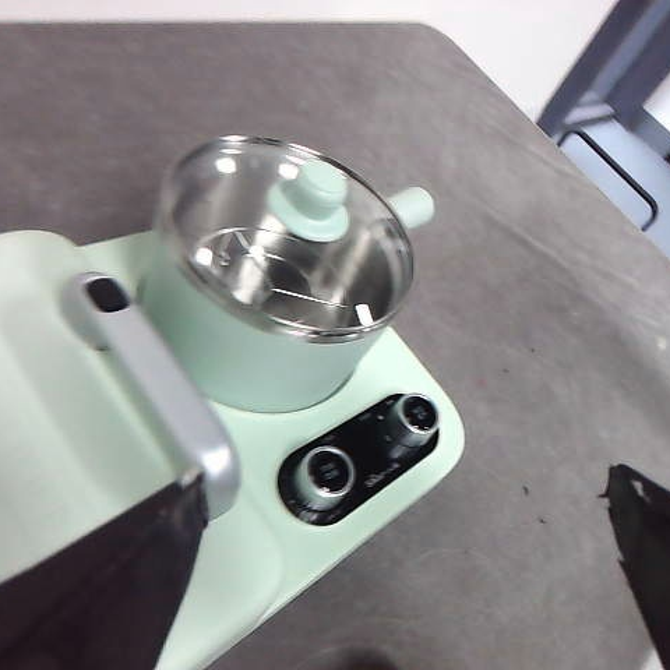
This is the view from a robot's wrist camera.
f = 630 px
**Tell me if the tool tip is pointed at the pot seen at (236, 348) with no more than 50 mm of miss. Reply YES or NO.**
NO

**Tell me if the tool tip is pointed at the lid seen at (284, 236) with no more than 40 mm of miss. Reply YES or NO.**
NO

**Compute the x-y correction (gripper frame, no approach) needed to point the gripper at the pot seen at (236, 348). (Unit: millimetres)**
96 mm left, 59 mm down

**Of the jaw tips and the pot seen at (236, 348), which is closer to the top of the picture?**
the pot seen at (236, 348)

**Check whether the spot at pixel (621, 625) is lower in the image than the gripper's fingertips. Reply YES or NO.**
YES

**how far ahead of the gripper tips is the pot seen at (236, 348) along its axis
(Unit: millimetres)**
222 mm

